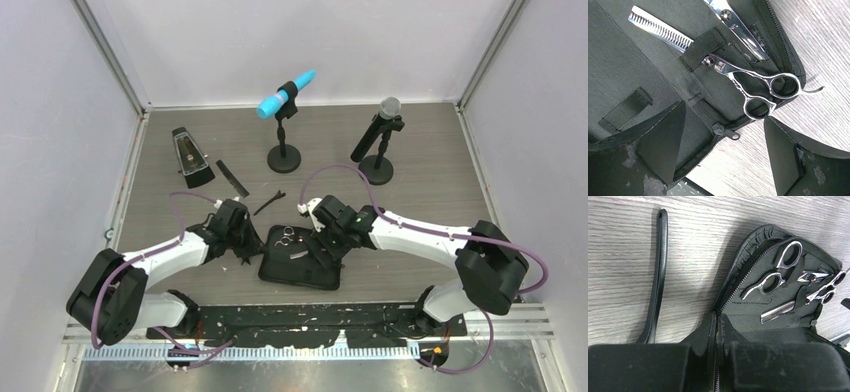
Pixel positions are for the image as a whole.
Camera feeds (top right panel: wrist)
Determine the physical width of the elastic strap at (x=701, y=48). Measure in millimeters.
15mm.
how long is the thing, the elastic strap at (x=701, y=48)
Measure in millimeters.
41mm.
Tell me the distance from the camera to the elastic strap at (x=701, y=48). Measure in millimeters.
145mm.
Let me know the depth of the toothed scissors at (x=727, y=72). Measure in millimeters.
153mm.
